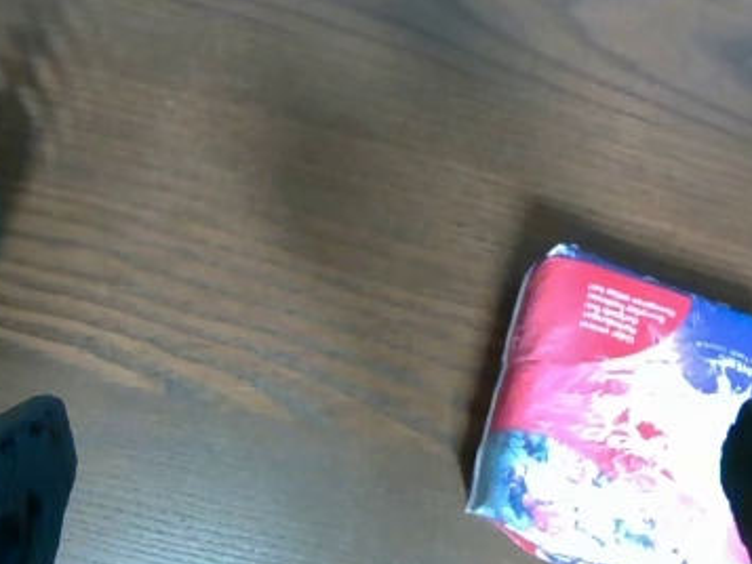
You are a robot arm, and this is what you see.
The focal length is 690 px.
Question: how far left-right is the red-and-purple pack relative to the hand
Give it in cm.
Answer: right by 10.0

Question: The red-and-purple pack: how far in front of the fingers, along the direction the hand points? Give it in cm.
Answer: 15.2

